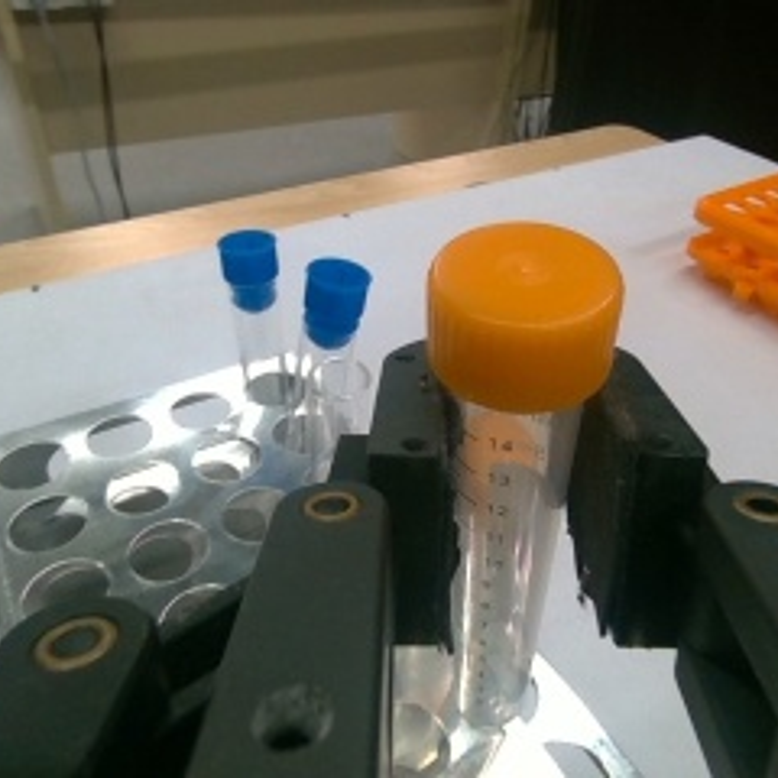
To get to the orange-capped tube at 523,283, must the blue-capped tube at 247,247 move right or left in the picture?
right
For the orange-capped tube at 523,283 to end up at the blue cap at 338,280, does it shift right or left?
left
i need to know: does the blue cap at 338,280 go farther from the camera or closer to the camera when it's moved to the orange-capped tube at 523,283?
closer
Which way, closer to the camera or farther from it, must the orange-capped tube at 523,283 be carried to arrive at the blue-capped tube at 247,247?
farther
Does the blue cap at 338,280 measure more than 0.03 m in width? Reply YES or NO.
NO
